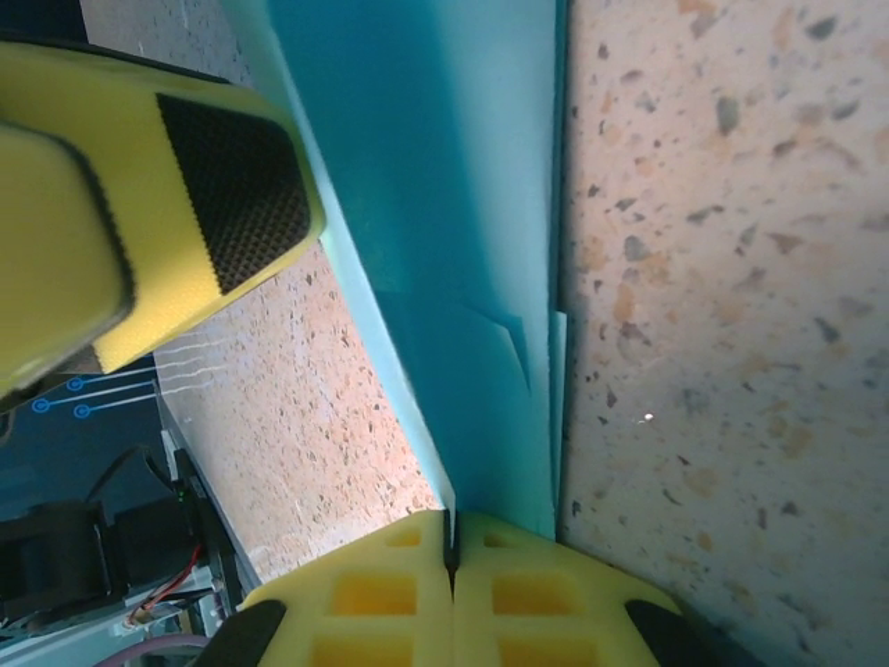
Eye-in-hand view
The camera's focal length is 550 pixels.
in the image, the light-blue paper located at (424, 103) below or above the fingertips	Above.
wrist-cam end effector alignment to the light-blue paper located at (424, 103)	Left 0.004 m, up 0.068 m.
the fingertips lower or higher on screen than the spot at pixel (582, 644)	Higher.
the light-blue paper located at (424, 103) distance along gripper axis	0.011 m.
